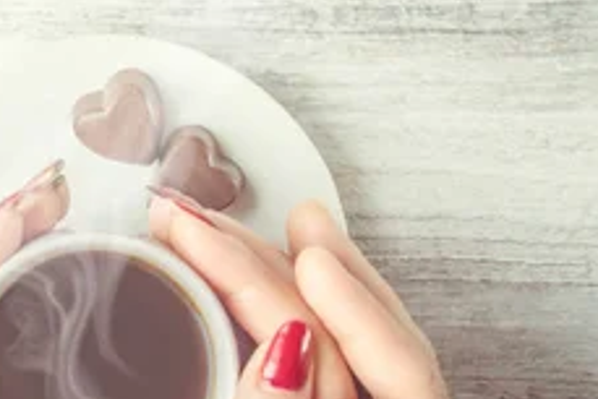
**Please tell me the depth of pixel (531, 389) as seen from the camera.**
The photo places pixel (531, 389) at a depth of 568 millimeters.

**Please tell me the depth of the white saucer as seen from the camera.**
The photo places the white saucer at a depth of 523 millimeters.

**Please tell me the depth of pixel (372, 196) as seen from the camera.**
The photo places pixel (372, 196) at a depth of 562 millimeters.

